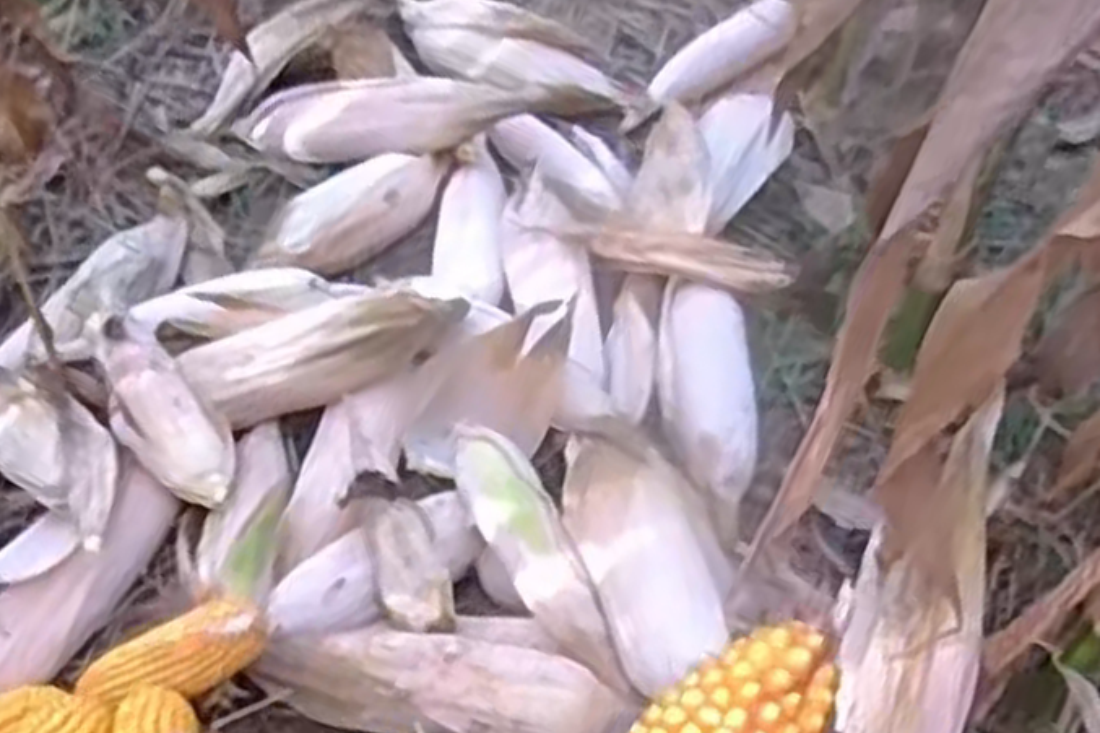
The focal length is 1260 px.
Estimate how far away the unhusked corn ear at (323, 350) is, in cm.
99.2
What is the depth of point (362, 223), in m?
1.105
